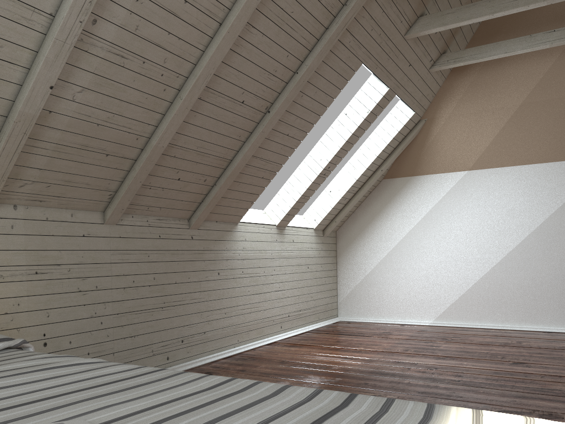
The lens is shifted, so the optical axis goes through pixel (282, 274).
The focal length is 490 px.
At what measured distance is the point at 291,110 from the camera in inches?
103

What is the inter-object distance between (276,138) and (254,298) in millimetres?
1143

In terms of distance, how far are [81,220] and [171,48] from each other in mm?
846

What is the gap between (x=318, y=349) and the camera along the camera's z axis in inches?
127

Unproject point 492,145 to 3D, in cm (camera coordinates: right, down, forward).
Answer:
(164, -101, 378)

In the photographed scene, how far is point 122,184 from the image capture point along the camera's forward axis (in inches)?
86.5

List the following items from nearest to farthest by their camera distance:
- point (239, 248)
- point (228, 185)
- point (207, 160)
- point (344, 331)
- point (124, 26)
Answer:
1. point (124, 26)
2. point (207, 160)
3. point (228, 185)
4. point (239, 248)
5. point (344, 331)

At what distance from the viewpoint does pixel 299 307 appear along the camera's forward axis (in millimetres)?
3962

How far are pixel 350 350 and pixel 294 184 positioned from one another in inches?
49.6

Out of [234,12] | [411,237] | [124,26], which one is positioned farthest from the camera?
[411,237]

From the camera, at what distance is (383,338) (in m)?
3.60

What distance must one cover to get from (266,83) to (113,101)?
2.58 feet

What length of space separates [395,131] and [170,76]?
232cm

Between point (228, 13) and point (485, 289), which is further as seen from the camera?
point (485, 289)

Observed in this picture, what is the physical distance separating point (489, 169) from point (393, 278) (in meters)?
1.19

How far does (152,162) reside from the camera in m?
2.17

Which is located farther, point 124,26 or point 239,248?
point 239,248

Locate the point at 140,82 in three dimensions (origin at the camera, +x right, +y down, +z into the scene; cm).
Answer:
(-54, -73, 185)

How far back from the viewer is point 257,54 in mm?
2141

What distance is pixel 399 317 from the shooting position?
14.2 feet

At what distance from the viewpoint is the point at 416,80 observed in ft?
10.9

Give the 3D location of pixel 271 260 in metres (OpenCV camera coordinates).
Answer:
(-0.08, -0.10, 3.57)

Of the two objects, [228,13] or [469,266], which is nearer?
[228,13]
